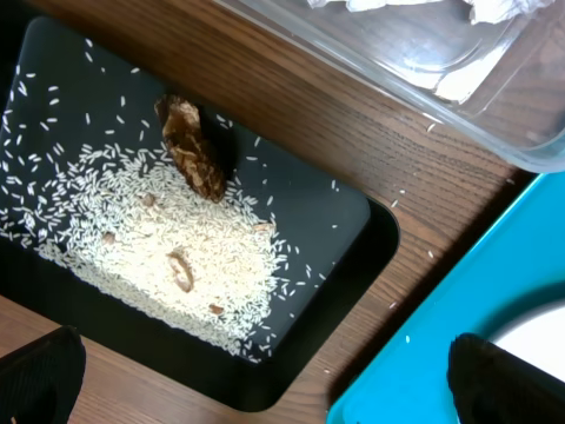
Please tell me the depth of the teal tray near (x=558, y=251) as seen from the camera. Report lengths in cm. Digits only.
25.3
lateral offset of the teal tray from the gripper fingers in cm? Digits only. Use signs: + is right.
+19.4
